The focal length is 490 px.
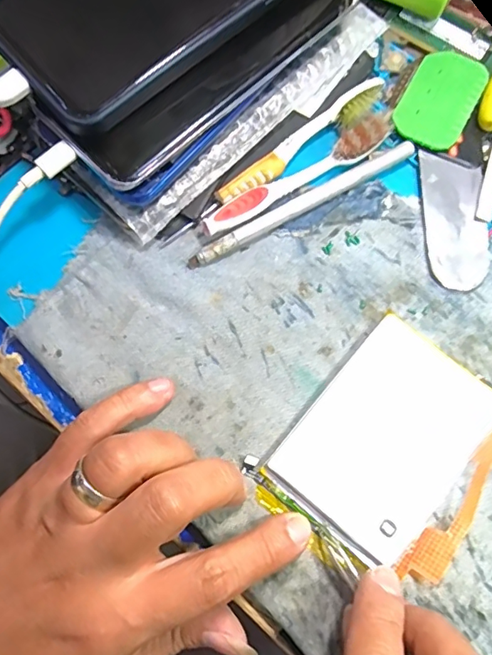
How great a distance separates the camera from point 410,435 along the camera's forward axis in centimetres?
21.8

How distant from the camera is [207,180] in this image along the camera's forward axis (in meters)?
0.242

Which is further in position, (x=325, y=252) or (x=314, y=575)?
(x=325, y=252)

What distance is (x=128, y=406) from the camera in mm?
207

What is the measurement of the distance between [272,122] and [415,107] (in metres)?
0.074

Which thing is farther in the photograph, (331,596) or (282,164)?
(282,164)

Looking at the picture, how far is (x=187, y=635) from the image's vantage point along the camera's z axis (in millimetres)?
197

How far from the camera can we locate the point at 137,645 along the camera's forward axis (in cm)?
17.5

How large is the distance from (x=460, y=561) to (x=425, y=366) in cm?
8.2

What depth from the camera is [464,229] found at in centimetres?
24.4

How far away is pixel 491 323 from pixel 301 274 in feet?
0.300

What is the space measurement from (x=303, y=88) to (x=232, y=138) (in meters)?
0.047

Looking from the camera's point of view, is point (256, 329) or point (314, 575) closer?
point (314, 575)

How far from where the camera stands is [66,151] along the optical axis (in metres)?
0.222

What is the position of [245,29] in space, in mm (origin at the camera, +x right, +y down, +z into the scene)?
(0, -141, 237)

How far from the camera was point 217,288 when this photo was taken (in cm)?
23.9

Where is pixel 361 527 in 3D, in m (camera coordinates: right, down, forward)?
(0.048, 0.083, 0.203)

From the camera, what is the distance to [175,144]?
223mm

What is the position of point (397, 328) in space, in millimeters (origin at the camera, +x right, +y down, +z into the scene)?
(69, 1, 228)

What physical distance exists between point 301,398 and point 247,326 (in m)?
0.042

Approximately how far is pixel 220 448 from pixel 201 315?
0.063m
